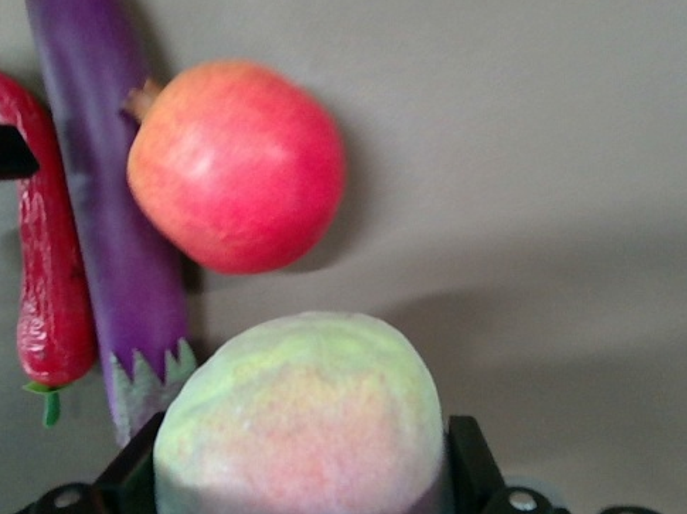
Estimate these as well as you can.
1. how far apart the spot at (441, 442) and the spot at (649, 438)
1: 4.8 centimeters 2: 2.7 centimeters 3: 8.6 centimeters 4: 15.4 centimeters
4
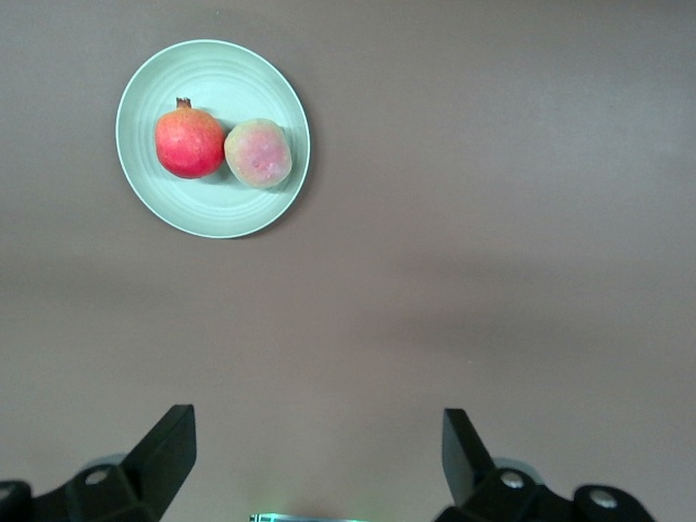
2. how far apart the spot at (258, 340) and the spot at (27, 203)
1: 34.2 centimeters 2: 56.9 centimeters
1
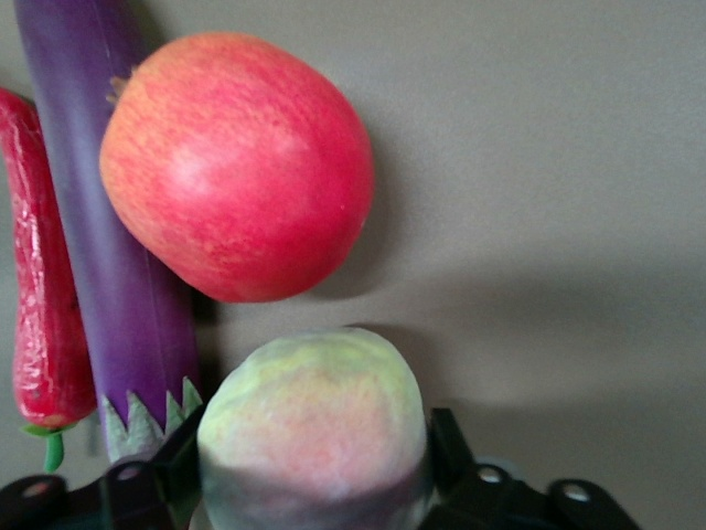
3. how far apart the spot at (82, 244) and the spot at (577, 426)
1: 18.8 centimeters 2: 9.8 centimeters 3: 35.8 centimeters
1
